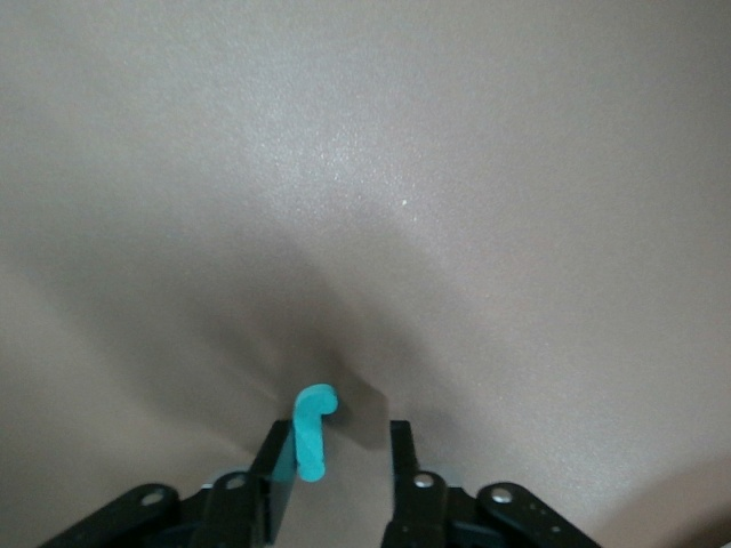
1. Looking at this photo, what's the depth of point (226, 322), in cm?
That's 15.2 cm.
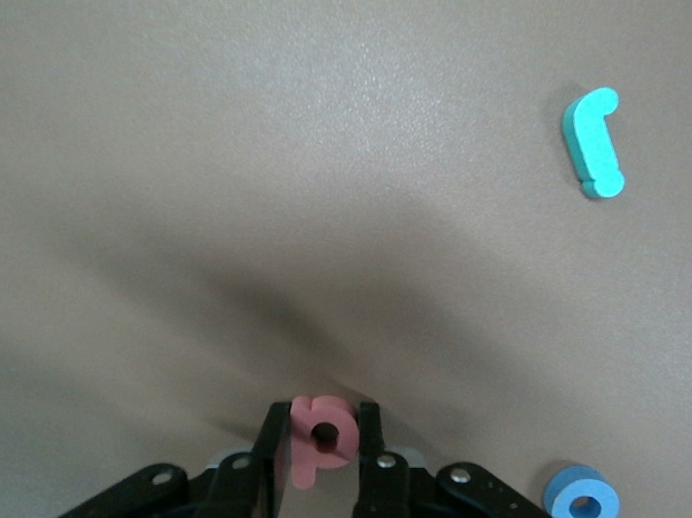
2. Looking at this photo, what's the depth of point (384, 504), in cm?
That's 9.2 cm.
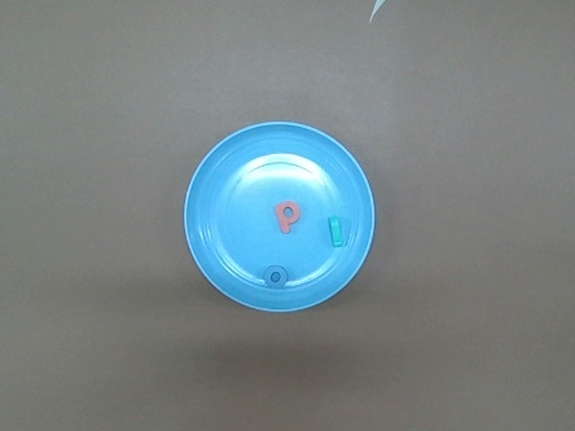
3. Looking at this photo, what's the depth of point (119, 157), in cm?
That's 54.5 cm.
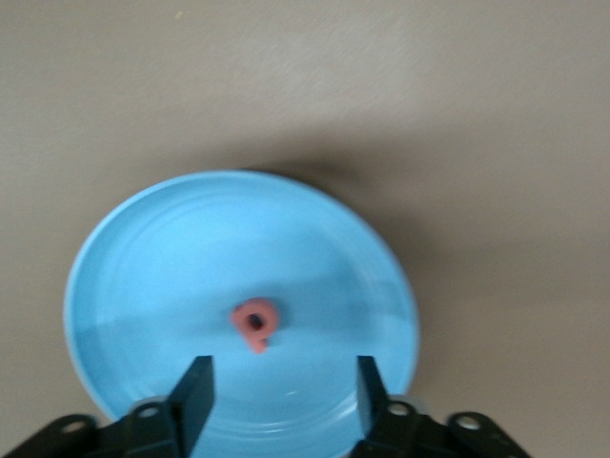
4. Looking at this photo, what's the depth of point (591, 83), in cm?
That's 18.7 cm.
